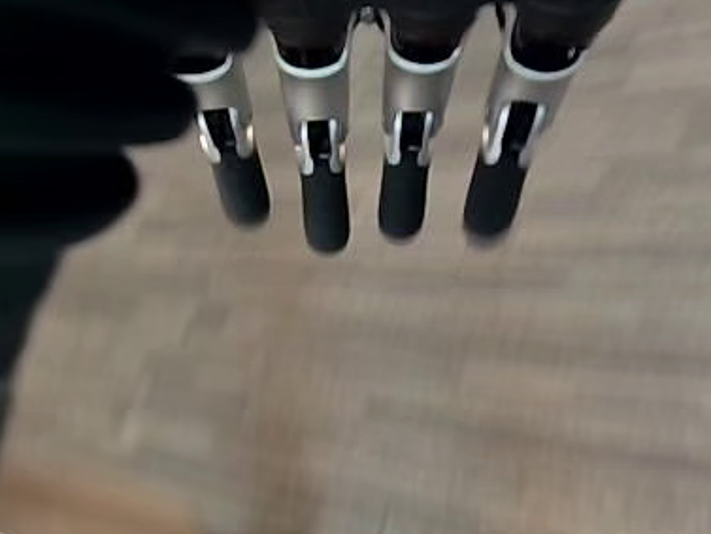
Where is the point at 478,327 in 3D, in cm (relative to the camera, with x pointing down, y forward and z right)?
(6.8, 66.9, 13.7)

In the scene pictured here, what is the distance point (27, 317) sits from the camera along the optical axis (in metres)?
0.078

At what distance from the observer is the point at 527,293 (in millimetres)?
665

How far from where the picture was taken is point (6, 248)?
0.063 meters

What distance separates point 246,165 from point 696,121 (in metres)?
0.678

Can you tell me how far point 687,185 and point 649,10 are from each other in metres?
0.268

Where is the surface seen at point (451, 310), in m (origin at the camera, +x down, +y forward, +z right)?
(0.051, 0.693, 0.111)

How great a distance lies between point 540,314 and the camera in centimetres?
64.7

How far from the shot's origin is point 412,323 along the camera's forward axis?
2.317ft

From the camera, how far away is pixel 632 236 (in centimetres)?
64.8

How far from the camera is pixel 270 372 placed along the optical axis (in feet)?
2.475

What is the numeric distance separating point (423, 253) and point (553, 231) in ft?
0.500

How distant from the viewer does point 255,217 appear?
17.1 cm

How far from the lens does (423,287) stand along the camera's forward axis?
2.366ft

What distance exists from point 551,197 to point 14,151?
70.4cm

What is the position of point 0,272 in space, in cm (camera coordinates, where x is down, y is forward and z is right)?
(0.1, 6.8, -4.2)
